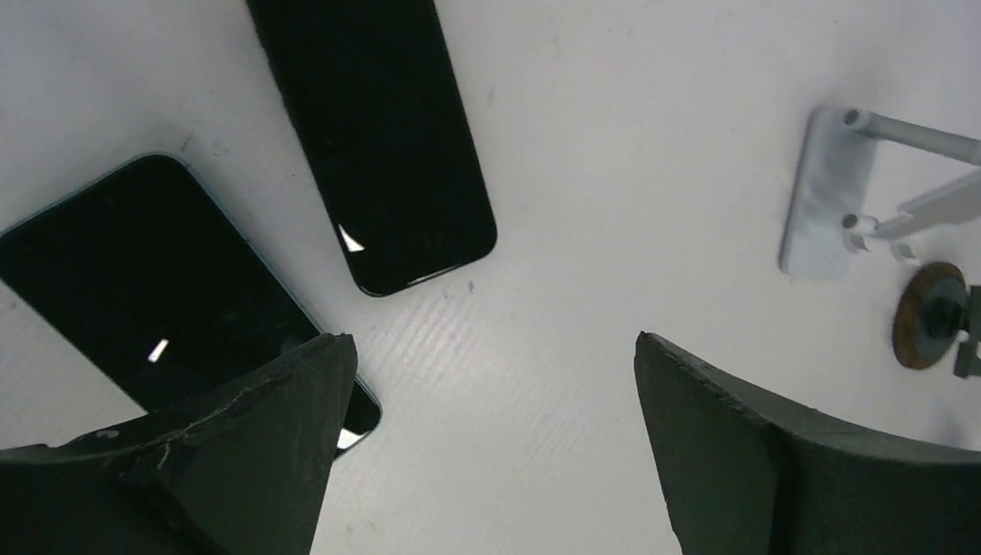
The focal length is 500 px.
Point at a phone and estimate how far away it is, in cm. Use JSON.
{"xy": [131, 263], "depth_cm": 18.3}
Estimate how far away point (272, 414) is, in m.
0.10
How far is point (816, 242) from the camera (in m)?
0.34
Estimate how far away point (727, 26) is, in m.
0.29
